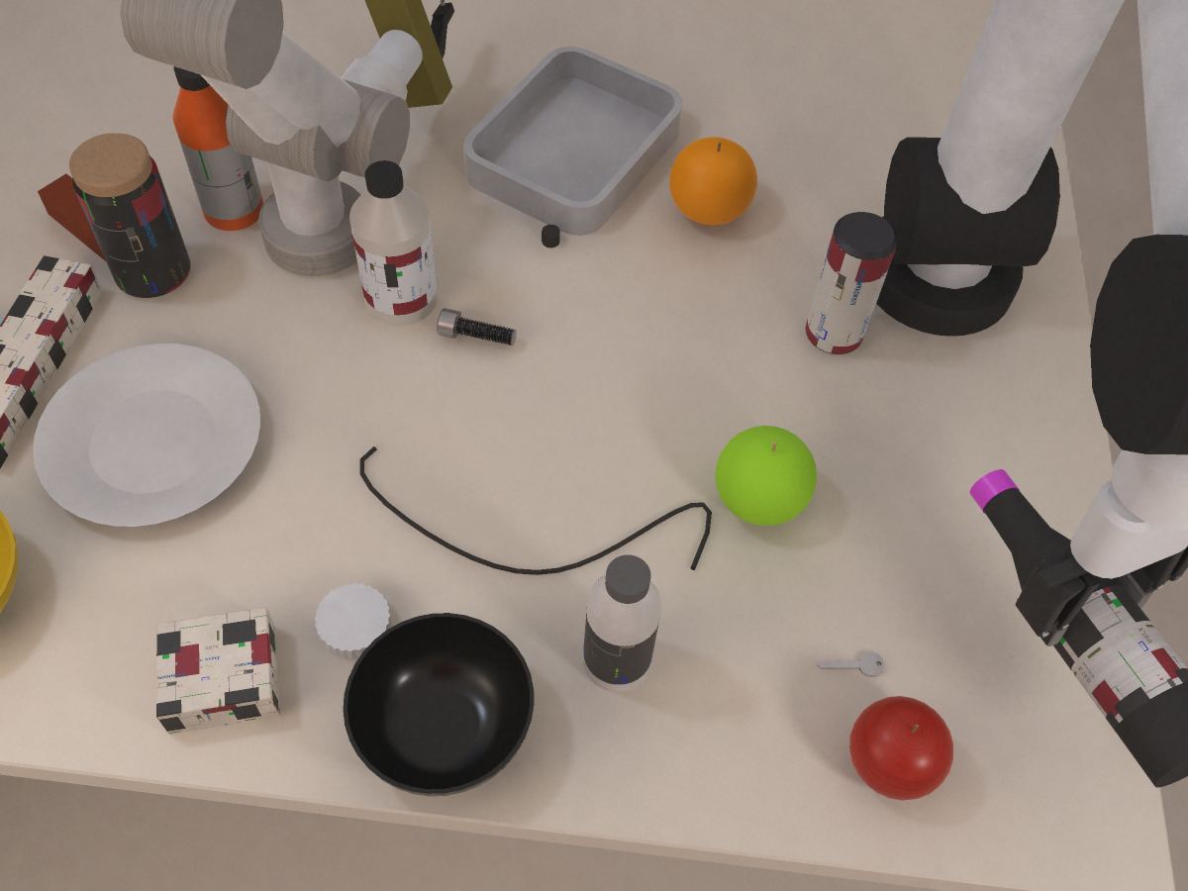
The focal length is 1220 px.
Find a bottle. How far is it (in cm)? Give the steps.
Pixel: (621, 625)
Edges: (586, 620), (657, 626)
Span in pixels = √((657 − 586)² + (626 − 620)²) = 71 px
Real span ≈ 4.9 cm
Depth = focal length × real span / span in pixels = 1220 × 4.9 / 71 = 84.2 cm
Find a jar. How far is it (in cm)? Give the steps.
Pixel: (130, 214)
Edges: (97, 136), (166, 293)
Span in pixels = √((166 − 97)² + (293 − 136)²) = 171 px
Real span ≈ 14.7 cm
Depth = focal length × real span / span in pixels = 1220 × 14.7 / 171 = 104.9 cm
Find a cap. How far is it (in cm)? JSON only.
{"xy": [550, 236], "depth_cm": 114.2}
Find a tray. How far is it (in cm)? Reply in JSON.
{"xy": [572, 140], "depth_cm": 122.9}
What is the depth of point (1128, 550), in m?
0.709
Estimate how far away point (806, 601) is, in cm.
95.9
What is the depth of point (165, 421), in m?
1.024
